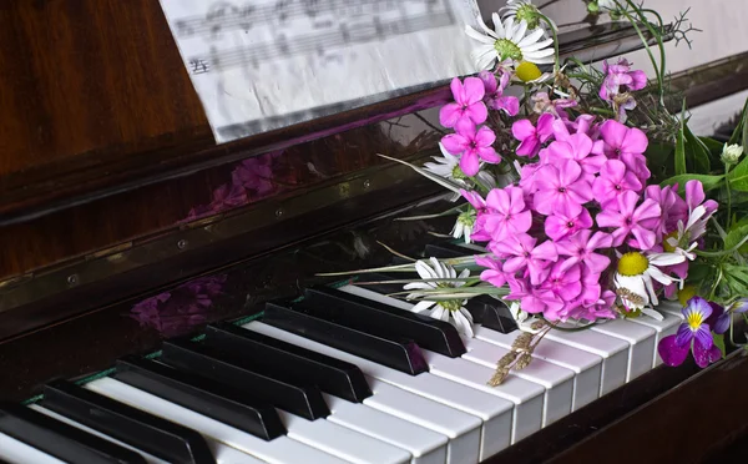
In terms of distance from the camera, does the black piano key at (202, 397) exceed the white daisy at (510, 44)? nope
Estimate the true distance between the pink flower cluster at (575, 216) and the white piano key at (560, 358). 69 mm
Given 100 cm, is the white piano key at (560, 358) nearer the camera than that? yep
